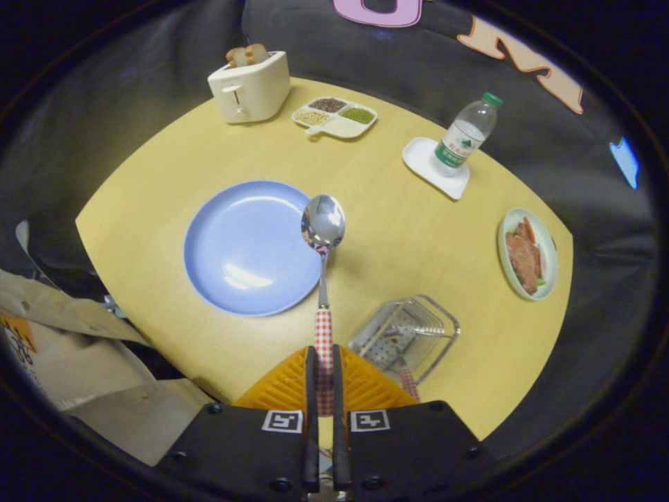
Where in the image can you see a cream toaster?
[249,87]

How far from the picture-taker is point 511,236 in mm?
320

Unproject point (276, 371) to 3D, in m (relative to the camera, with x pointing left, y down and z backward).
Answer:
(0.031, 0.074, -0.103)

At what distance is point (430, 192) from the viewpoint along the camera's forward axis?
36.9cm

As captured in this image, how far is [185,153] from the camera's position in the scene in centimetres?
37.9

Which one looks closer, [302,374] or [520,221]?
[302,374]

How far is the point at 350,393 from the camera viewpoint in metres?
0.086

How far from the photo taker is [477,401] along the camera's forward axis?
9.49 inches

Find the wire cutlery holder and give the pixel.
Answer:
(408,335)

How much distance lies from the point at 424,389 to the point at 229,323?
301 mm

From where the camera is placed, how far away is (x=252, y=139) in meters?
0.393

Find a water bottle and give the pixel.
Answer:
(466, 136)

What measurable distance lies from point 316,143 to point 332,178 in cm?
10.6

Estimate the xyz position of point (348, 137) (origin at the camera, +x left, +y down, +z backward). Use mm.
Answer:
(-29, -248, -386)

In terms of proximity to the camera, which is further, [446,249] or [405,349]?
[446,249]

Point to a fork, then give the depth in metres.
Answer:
(403,362), 0.264 metres

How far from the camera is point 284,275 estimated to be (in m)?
0.296

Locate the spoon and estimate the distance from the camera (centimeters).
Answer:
(323, 230), 18.8 centimeters

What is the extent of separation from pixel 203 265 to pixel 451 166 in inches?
17.93

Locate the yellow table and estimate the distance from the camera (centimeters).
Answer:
[391, 230], 33.7 centimeters

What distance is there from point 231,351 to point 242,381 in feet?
0.179

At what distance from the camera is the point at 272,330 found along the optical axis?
279 millimetres

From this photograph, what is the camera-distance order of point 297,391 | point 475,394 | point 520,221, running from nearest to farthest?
point 297,391 → point 475,394 → point 520,221
